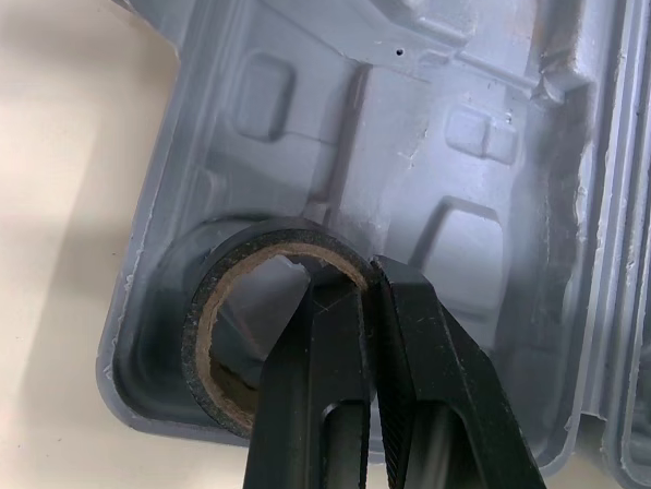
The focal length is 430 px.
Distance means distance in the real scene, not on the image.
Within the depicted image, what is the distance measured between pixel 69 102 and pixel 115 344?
0.058m

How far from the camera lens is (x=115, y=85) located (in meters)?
0.102

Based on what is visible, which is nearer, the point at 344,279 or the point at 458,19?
the point at 344,279

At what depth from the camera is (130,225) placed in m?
0.102

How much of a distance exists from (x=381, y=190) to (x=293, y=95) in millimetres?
33

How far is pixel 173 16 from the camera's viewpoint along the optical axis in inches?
3.51

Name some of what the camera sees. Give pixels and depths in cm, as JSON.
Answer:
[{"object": "black tape roll", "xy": [266, 328], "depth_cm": 10.1}]

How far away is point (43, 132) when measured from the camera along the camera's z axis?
3.87 inches

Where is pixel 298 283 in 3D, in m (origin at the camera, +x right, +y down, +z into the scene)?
(-0.007, 0.009, 0.104)

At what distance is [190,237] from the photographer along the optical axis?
98 millimetres

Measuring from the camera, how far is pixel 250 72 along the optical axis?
0.348ft

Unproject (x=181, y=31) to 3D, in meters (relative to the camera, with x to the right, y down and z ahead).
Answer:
(-0.031, -0.046, 0.091)

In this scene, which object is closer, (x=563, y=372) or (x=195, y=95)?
(x=195, y=95)

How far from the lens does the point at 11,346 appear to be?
0.094 metres

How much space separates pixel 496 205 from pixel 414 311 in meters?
0.066

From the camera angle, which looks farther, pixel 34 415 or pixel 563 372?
pixel 563 372

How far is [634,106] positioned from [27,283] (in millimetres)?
170

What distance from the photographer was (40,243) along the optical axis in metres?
0.097
